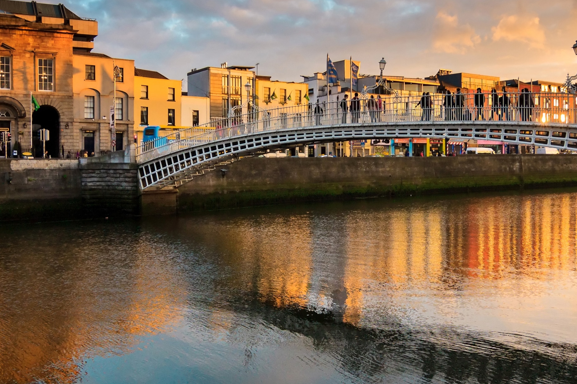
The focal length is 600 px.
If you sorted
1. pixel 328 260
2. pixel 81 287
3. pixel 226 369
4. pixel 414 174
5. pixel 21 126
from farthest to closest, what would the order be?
pixel 414 174
pixel 21 126
pixel 328 260
pixel 81 287
pixel 226 369

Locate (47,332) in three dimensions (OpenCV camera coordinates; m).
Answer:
(-4.07, 2.40, 10.81)

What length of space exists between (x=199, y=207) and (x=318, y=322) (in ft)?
61.7

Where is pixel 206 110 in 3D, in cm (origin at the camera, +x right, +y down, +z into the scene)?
(-564, -576, 4304)

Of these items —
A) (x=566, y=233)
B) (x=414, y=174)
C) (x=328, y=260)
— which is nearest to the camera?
(x=328, y=260)

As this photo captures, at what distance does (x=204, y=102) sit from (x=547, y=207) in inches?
962

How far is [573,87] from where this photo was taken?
1553cm

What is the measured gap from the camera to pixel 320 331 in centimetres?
1046

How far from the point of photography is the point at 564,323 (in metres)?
10.1

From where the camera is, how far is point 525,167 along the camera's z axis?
137 ft

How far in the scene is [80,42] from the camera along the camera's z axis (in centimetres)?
3516

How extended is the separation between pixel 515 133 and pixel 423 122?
278 cm

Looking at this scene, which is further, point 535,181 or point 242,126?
point 535,181

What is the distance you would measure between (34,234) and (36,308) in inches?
401

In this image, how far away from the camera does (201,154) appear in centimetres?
2513

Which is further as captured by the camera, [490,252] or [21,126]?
[21,126]

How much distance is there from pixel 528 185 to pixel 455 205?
44.7 feet

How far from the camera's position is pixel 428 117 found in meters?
18.2

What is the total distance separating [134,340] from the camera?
33.7 feet

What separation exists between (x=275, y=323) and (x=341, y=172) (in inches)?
905

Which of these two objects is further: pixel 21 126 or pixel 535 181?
pixel 535 181

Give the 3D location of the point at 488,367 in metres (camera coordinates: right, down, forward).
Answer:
(2.84, 2.49, 8.33)

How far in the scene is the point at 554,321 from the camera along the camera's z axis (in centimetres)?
1029
